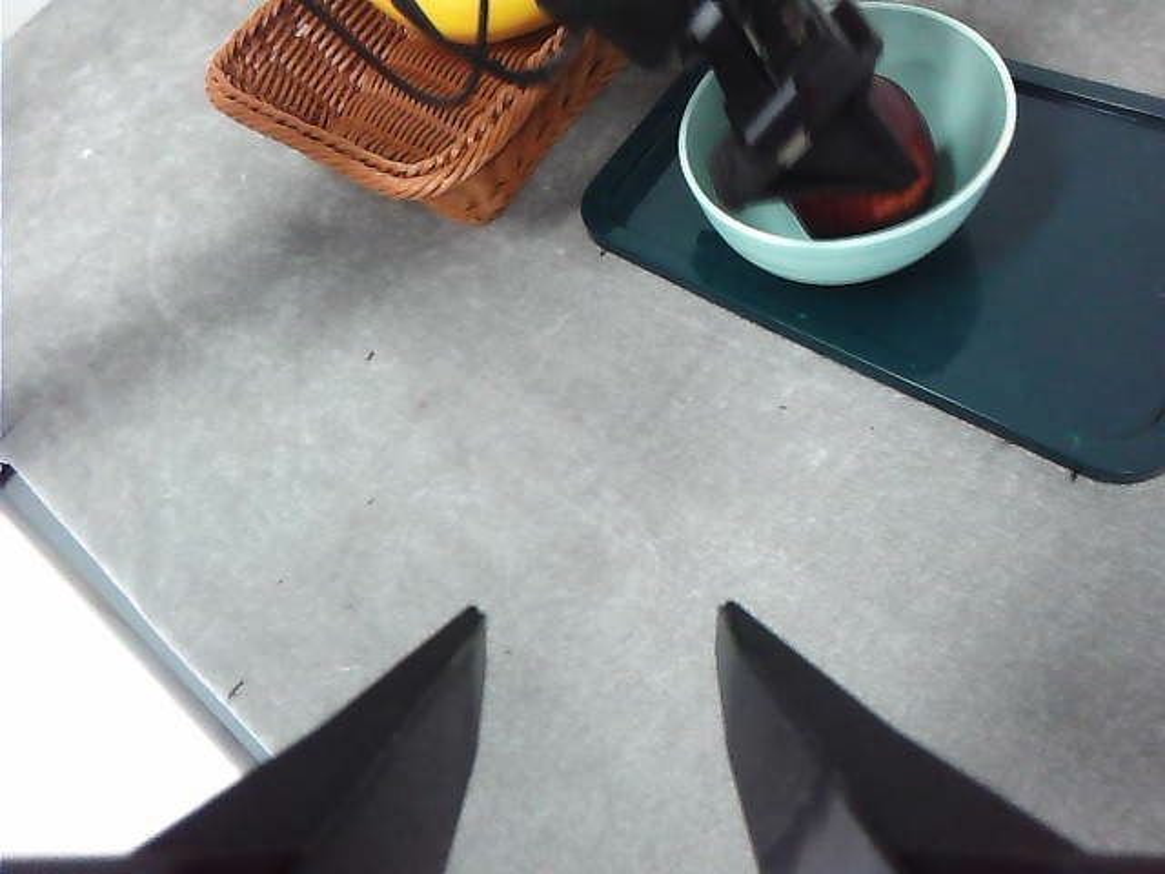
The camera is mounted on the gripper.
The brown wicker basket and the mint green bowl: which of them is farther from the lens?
My answer is the brown wicker basket.
